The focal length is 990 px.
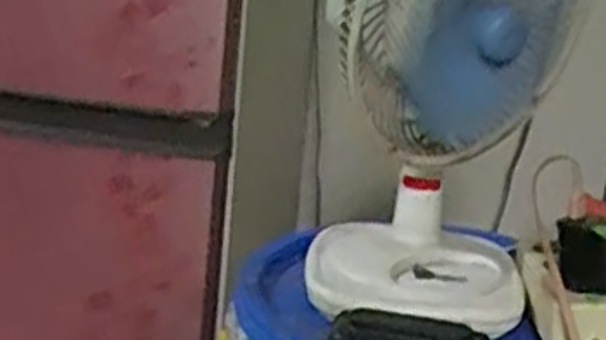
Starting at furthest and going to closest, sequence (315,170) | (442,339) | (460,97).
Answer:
1. (315,170)
2. (460,97)
3. (442,339)

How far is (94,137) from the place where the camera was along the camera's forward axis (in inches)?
61.11

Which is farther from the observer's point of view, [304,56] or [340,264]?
[304,56]

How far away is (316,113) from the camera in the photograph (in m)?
1.634

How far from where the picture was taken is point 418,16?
2.230ft

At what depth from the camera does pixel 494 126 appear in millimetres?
745

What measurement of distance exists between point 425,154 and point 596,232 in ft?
0.455

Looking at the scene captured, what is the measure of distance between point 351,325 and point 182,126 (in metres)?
0.961

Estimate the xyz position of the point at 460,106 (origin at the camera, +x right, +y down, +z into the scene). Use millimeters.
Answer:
(117, -47, 730)

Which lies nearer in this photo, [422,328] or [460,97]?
[422,328]

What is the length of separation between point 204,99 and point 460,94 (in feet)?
3.058

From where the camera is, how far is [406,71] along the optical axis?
717mm

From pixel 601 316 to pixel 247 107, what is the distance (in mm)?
923

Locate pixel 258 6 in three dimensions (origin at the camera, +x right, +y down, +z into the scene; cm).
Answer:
(-6.2, -22.6, 135.8)

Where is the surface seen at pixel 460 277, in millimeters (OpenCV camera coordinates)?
(120, 82, 755)

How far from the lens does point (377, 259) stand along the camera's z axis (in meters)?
0.750

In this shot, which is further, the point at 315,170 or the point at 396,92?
the point at 315,170

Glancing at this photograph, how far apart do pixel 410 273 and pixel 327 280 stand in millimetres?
62

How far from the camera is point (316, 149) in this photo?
1.674 meters

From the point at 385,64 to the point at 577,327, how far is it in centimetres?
22.9

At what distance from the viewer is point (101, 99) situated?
156.2 cm

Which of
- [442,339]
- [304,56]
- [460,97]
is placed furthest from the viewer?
[304,56]

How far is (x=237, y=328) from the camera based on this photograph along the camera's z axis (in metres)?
0.720
